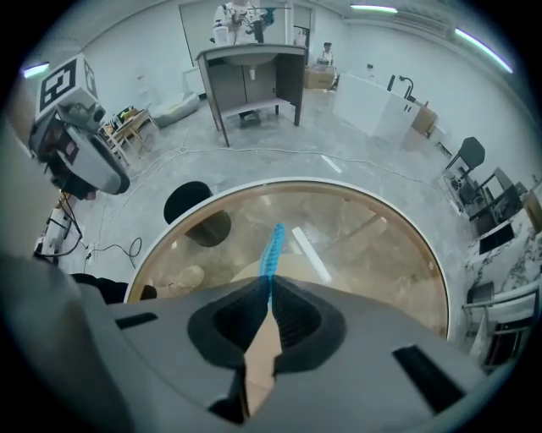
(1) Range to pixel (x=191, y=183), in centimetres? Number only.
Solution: 48.9
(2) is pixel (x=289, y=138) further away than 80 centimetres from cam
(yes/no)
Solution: Yes
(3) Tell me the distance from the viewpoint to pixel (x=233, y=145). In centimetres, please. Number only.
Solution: 98.9
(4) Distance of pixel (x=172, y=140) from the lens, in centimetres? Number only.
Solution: 117.2
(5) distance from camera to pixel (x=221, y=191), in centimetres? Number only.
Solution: 76.0
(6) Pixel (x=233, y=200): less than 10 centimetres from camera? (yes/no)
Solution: No
